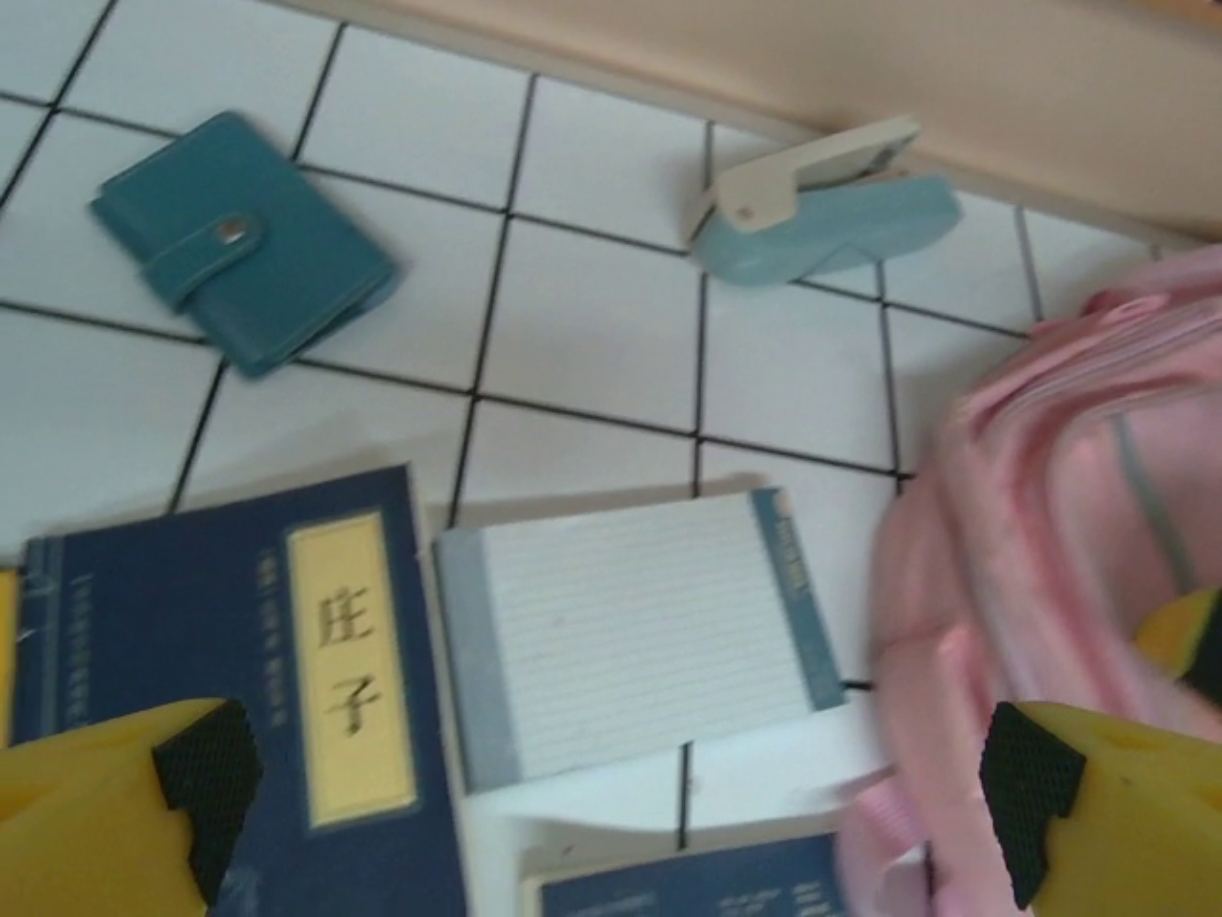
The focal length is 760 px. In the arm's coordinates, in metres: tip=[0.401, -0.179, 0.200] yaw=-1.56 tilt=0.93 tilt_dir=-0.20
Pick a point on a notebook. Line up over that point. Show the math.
Notebook: at (631, 633)
Going straight down, the gripper lands at: (465, 789)
Error right in the image ≈ 0.059 m
Error up in the image ≈ 0.056 m
Image right, in the arm's axes = (cos(yaw), sin(yaw)) = (cos(-1.56), sin(-1.56)) = (0.011, -1.000)
Image up, in the arm's axes = (-sin(yaw), cos(yaw)) = (1.000, 0.011)
Move = error right × image right + error up × image up = 0.059 × (0.011, -1.000) + 0.056 × (1.000, 0.011) = (0.057, -0.058) m
Target = tip + move = (0.401, -0.179) + (0.057, -0.058) = (0.458, -0.237) m
Distance to move = √(0.057² + (-0.058)²) = 0.081 m
Lined up before moving (within 0.02 m)? 0.081 ≥ 0.02, so no
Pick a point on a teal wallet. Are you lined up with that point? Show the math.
Teal wallet: at (245, 268)
Going straight down, the gripper lands at: (465, 789)
Error right in the image ≈ -0.105 m
Error up in the image ≈ 0.188 m
Image right, in the arm's axes = (cos(yaw), sin(yaw)) = (cos(-1.56), sin(-1.56)) = (0.011, -1.000)
Image up, in the arm's axes = (-sin(yaw), cos(yaw)) = (1.000, 0.011)
Move = error right × image right + error up × image up = -0.105 × (0.011, -1.000) + 0.188 × (1.000, 0.011) = (0.187, 0.107) m
Target = tip + move = (0.401, -0.179) + (0.187, 0.107) = (0.588, -0.072) m
Distance to move = √(0.187² + 0.107²) = 0.215 m
Lined up (within 0.02 m)? 0.215 ≥ 0.02, so no
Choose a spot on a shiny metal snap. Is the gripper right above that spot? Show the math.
Shiny metal snap: at (231, 230)
Going straight down, the gripper lands at: (465, 789)
Error right in the image ≈ -0.112 m
Error up in the image ≈ 0.202 m
Image right, in the arm's axes = (cos(yaw), sin(yaw)) = (cos(-1.56), sin(-1.56)) = (0.011, -1.000)
Image up, in the arm's axes = (-sin(yaw), cos(yaw)) = (1.000, 0.011)
Move = error right × image right + error up × image up = -0.112 × (0.011, -1.000) + 0.202 × (1.000, 0.011) = (0.201, 0.114) m
Target = tip + move = (0.401, -0.179) + (0.201, 0.114) = (0.602, -0.065) m
Distance to move = √(0.201² + 0.114²) = 0.231 m
Lined up (within 0.02 m)? 0.231 ≥ 0.02, so no
